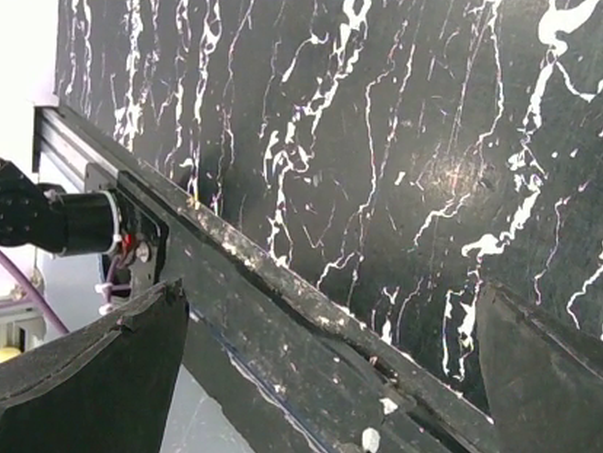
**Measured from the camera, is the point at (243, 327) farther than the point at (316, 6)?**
yes

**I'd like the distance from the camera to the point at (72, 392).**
8.7 cm, roughly.

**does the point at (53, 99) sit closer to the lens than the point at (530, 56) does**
no

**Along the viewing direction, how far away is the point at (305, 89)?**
Close to 35.8 cm.

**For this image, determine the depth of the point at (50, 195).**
55.4 cm or so.

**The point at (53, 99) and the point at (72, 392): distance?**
81.3 cm or so.

